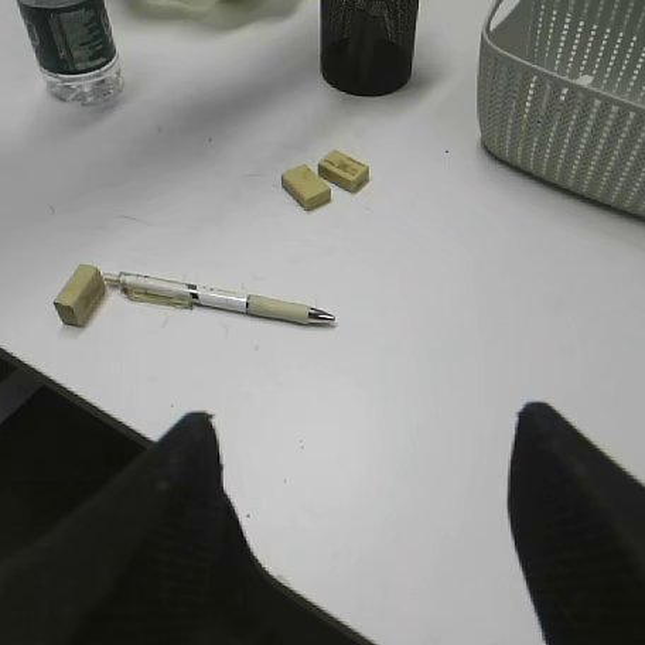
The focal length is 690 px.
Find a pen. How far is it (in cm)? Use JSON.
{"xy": [142, 289], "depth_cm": 42.9}
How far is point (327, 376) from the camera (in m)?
0.40
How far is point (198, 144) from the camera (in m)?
0.52
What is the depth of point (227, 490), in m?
0.36
